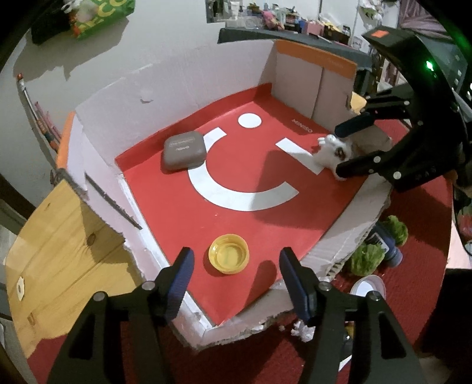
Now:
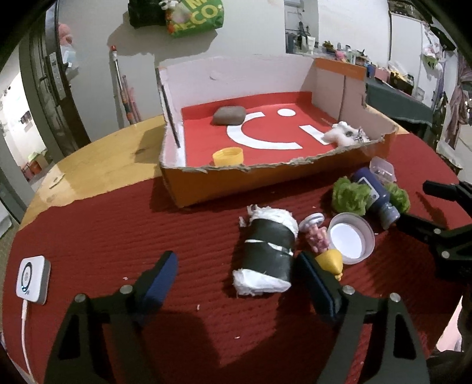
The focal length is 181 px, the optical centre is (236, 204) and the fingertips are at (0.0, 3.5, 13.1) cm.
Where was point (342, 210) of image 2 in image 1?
[360, 275]
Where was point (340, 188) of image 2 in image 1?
[359, 257]
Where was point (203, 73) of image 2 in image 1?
[129, 97]
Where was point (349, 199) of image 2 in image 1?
[366, 267]
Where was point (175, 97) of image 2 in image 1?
[102, 148]
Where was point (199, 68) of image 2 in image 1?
[123, 91]
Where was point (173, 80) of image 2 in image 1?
[91, 123]
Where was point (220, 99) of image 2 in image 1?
[163, 127]
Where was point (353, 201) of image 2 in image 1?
[370, 269]
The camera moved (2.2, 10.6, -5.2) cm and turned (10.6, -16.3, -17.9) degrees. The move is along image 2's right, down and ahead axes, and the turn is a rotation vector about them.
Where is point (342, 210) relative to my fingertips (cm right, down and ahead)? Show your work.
In image 1: (360, 275)
Lens distortion: too large to triangulate
Estimated depth ≈ 12.6 cm
Right of the camera ≈ 8.4 cm
Down from the camera ≈ 0.5 cm
Offset = (right, down, depth) - fingertips = (8.4, 0.5, 12.6) - (0.0, 3.5, 13.1) = (8.4, -3.0, -0.5) cm
Between the fingers? no
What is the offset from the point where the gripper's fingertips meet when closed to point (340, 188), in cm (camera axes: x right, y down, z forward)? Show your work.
In image 1: (359, 257)
Lens distortion: too large to triangulate
Estimated depth ≈ 12.7 cm
Right of the camera ≈ 8.3 cm
Down from the camera ≈ -1.3 cm
Offset = (right, down, depth) - fingertips = (8.3, -1.3, 12.7) - (0.0, 3.5, 13.1) = (8.3, -4.8, -0.4) cm
Between the fingers? no
